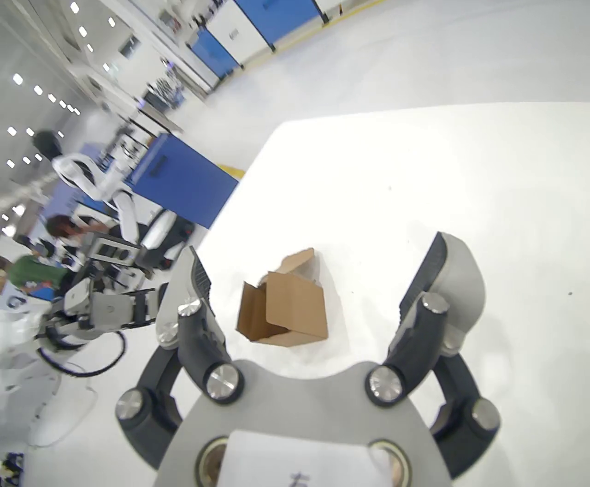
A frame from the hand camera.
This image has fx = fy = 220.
Measured from the camera, point x=170, y=36 is 4443 millimetres away.
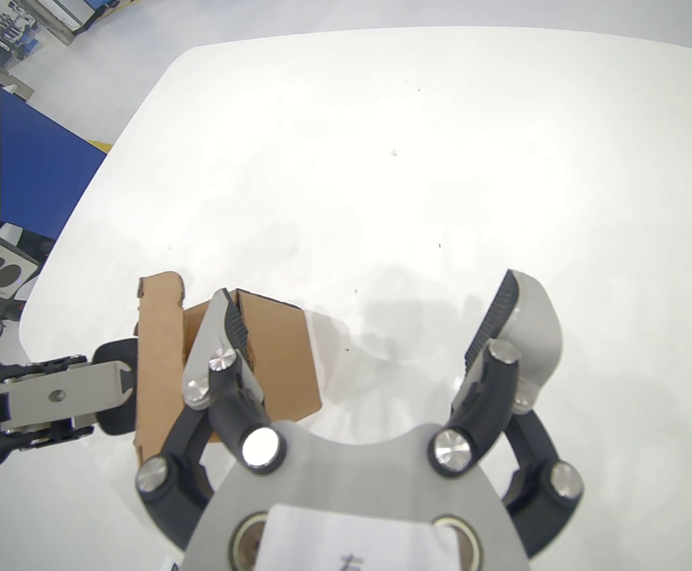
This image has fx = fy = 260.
Measured from the camera, point x=460, y=169 is 225 millimetres away.
